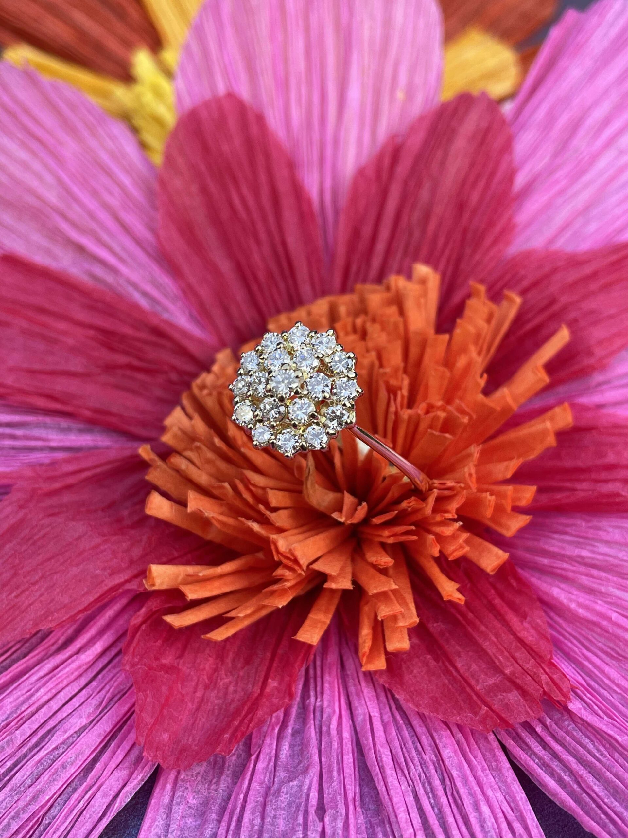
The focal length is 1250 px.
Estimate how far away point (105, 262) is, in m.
0.16
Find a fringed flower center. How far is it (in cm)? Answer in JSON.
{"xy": [348, 480], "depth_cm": 14.0}
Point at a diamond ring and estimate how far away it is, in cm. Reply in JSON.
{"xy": [303, 395], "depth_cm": 12.8}
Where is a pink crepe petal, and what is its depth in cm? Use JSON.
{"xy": [236, 220], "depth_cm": 16.0}
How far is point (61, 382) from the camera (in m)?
0.15
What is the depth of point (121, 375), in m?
0.15
